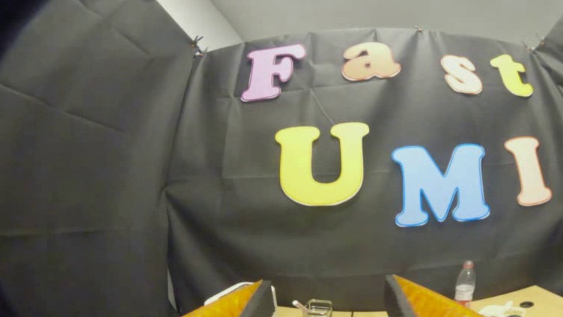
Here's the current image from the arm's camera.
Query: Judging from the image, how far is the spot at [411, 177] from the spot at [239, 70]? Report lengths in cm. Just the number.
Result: 98.9
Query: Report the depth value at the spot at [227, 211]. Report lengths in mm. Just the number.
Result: 899
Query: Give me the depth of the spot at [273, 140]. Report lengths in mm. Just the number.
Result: 946
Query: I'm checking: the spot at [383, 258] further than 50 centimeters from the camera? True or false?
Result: True
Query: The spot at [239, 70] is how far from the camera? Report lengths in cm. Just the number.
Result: 115.9
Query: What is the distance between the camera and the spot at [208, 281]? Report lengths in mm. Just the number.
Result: 860
